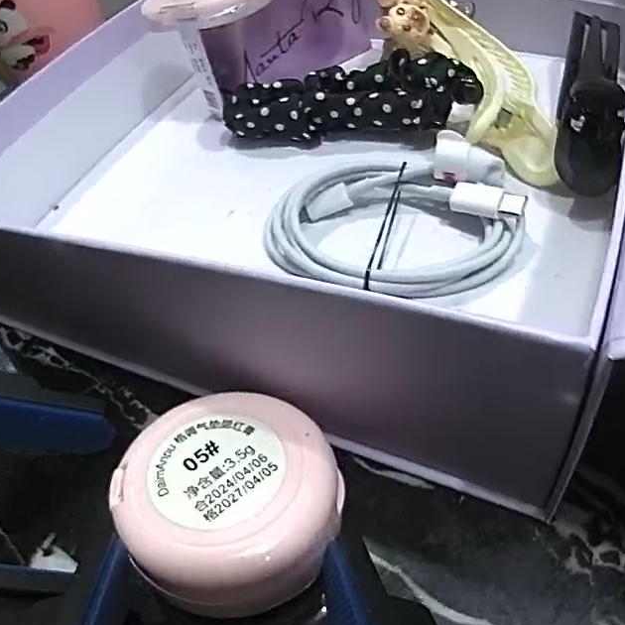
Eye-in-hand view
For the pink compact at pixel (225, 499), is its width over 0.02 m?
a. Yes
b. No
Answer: a.
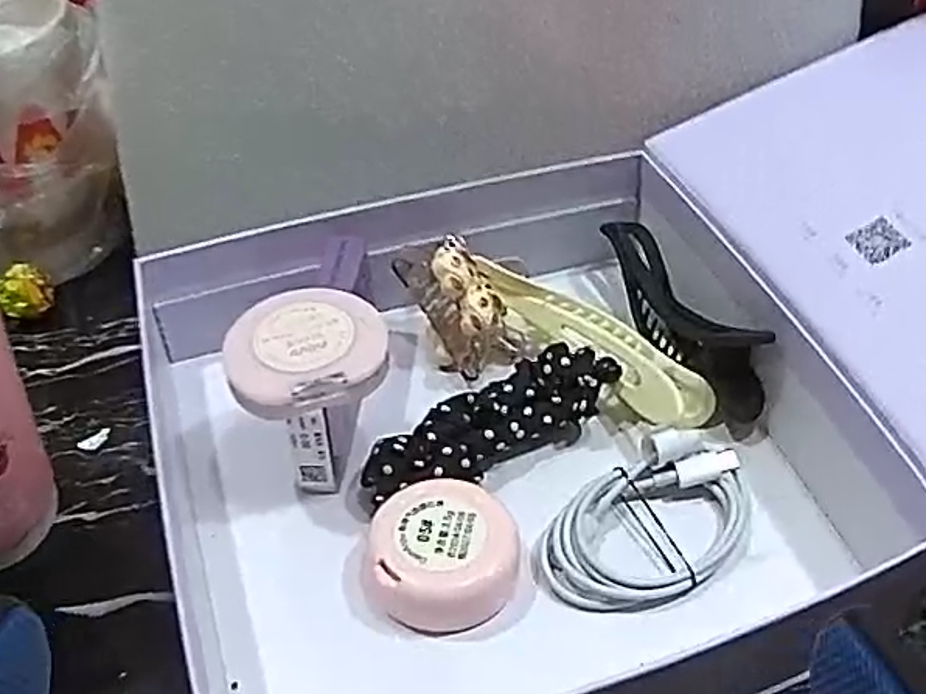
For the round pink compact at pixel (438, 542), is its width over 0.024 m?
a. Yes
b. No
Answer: a.
